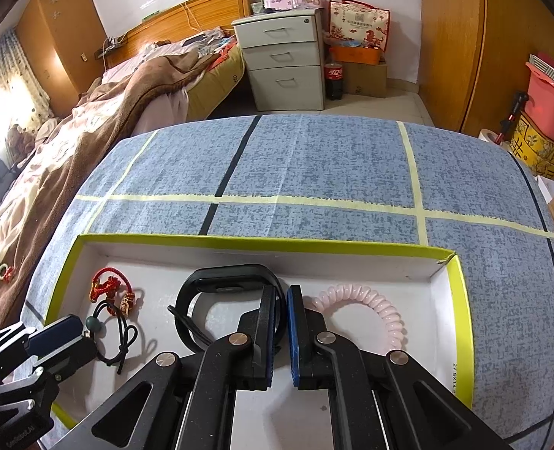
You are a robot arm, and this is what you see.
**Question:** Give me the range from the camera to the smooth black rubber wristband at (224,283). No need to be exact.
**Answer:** about 5 inches

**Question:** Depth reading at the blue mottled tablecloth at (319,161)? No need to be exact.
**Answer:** about 7 inches

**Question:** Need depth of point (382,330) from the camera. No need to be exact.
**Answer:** about 4 inches

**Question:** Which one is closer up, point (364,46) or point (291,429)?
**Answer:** point (291,429)

